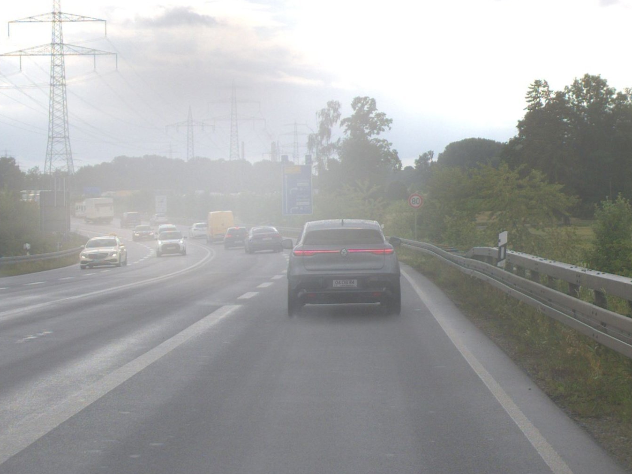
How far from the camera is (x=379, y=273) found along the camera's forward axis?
2368cm

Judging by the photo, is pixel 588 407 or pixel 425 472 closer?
pixel 425 472

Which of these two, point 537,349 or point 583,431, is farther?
point 537,349

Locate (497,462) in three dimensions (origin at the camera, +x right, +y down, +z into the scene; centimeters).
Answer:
(112, 138, 989)

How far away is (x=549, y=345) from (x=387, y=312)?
229 inches

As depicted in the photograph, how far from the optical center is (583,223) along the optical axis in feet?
238

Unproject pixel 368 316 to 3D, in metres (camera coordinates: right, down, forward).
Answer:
(0.80, 1.19, 24.33)

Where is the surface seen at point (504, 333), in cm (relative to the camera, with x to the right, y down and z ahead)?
(245, 124, 2086)

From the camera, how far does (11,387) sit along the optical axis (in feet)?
47.2

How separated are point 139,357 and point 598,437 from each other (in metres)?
7.94

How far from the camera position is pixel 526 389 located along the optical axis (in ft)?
45.6

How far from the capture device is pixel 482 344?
1872 cm

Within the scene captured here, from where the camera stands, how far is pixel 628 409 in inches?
498

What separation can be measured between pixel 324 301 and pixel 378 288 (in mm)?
815

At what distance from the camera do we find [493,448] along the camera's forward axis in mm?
10381

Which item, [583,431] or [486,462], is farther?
[583,431]

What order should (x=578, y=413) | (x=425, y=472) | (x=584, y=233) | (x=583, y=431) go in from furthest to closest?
(x=584, y=233), (x=578, y=413), (x=583, y=431), (x=425, y=472)

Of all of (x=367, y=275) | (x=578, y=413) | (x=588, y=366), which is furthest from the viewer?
(x=367, y=275)

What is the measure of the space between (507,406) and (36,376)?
503 centimetres

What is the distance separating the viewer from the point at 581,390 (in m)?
13.9

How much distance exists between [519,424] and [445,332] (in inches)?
346

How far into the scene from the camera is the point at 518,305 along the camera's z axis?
24.2 meters

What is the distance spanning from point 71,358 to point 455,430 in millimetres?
7354
